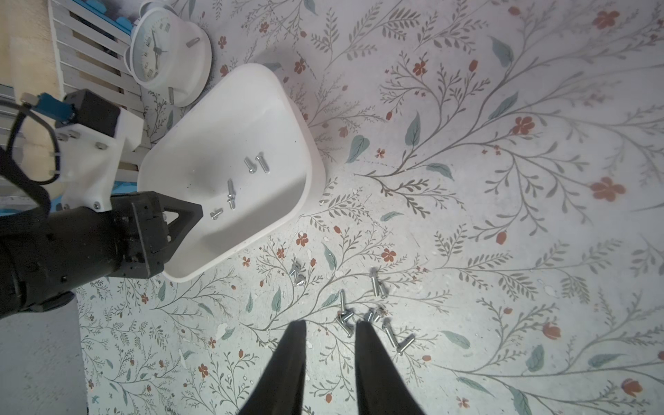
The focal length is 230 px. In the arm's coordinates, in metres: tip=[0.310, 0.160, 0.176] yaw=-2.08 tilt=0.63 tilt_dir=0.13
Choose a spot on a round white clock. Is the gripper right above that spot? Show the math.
Round white clock: at (169, 52)
Where the gripper would land: (392, 259)
Gap right in the image ~ -0.274 m
Gap up in the image ~ 0.240 m
Image right, in the arm's axes = (cos(yaw), sin(yaw)) = (cos(-2.08), sin(-2.08)) = (-0.487, -0.873)
Image up, in the arm's axes = (-sin(yaw), cos(yaw)) = (0.873, -0.487)
Move = gap right * image right + gap up * image up = -0.274 * (-0.487, -0.873) + 0.240 * (0.873, -0.487) = (0.343, 0.122) m
Goal = tip + move = (0.310, 0.160) + (0.343, 0.122) = (0.653, 0.282) m
Distance to move = sqrt(0.343**2 + 0.122**2) = 0.364 m
Lined up (within 0.02 m)? 0.364 >= 0.02, so no
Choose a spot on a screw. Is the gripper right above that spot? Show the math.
Screw: at (337, 320)
Where the gripper would land: (392, 259)
Gap right in the image ~ -0.062 m
Gap up in the image ~ -0.070 m
Image right, in the arm's axes = (cos(yaw), sin(yaw)) = (cos(-2.08), sin(-2.08)) = (-0.487, -0.873)
Image up, in the arm's axes = (-sin(yaw), cos(yaw)) = (0.873, -0.487)
Move = gap right * image right + gap up * image up = -0.062 * (-0.487, -0.873) + (-0.070) * (0.873, -0.487) = (-0.031, 0.088) m
Goal = tip + move = (0.310, 0.160) + (-0.031, 0.088) = (0.279, 0.248) m
Distance to move = sqrt((-0.031)**2 + 0.088**2) = 0.093 m
Lined up (within 0.02 m)? 0.093 >= 0.02, so no
